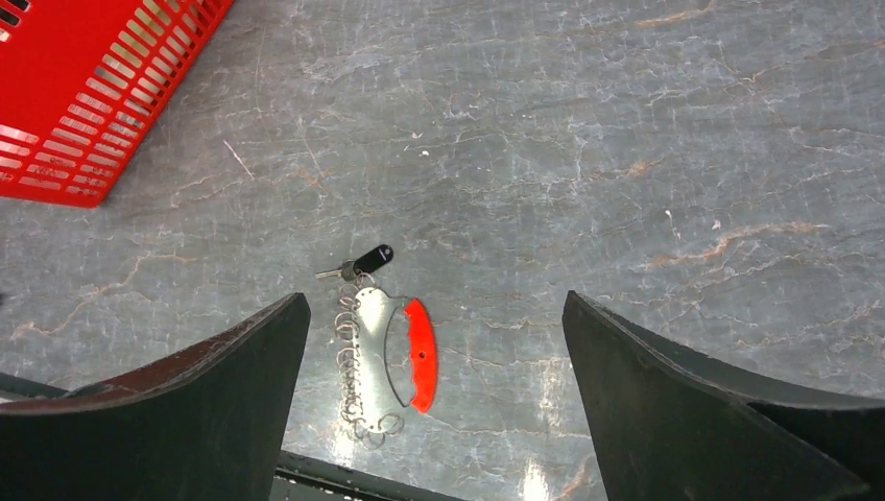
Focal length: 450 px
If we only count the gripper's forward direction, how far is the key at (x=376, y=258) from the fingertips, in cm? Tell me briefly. Along the tool axis, the key at (x=376, y=258) sits beyond the tool tip by 22.8 centimetres.
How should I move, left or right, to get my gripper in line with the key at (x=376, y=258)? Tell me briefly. Relative to my fingers, the key at (x=376, y=258) is on my left.
